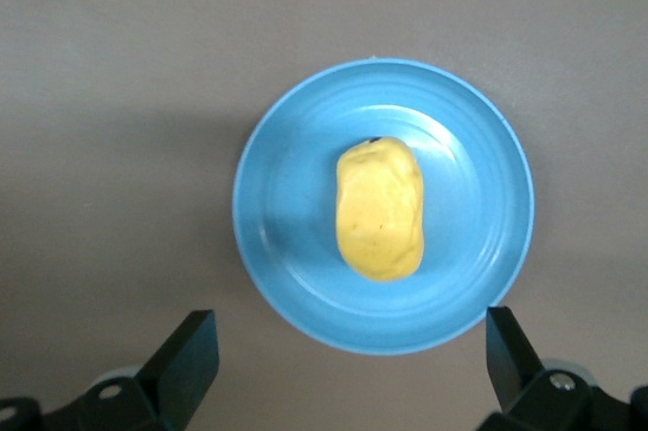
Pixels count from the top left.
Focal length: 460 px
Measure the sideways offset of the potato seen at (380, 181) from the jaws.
1.1 centimeters to the right.
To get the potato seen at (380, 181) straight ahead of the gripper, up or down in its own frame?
Up.
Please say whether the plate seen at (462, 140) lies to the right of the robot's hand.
Yes.
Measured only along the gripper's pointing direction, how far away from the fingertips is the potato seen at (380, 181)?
11.4 centimeters.
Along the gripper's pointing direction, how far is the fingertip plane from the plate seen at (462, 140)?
15.5 centimeters.
